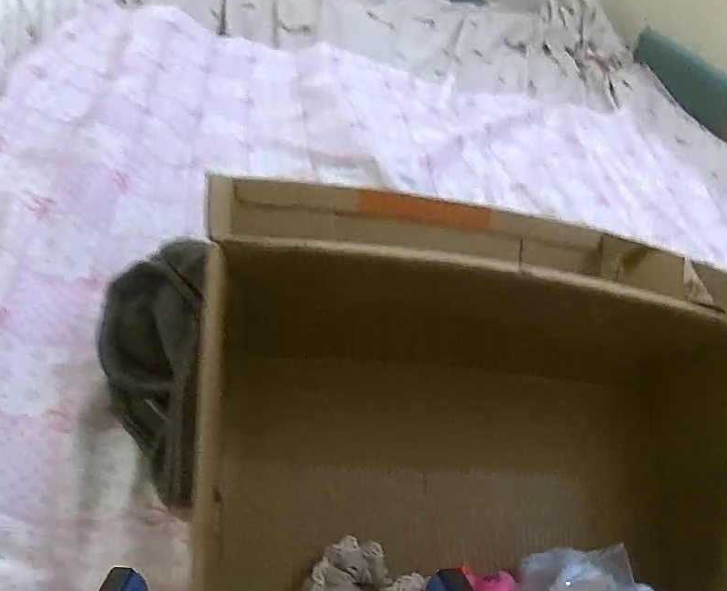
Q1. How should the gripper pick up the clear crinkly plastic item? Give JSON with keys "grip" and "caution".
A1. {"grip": "pinch a loose fold gently", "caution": "thin plastic may slip or tear"}

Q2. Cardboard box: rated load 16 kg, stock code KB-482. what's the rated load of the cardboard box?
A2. 16 kg

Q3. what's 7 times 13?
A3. 7 times 13 is 91.

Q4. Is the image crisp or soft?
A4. It's fairly soft, with fine detail smeared and some noise in the darker areas.

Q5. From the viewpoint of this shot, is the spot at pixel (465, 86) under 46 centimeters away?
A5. no

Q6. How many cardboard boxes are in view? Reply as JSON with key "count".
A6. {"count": 1}

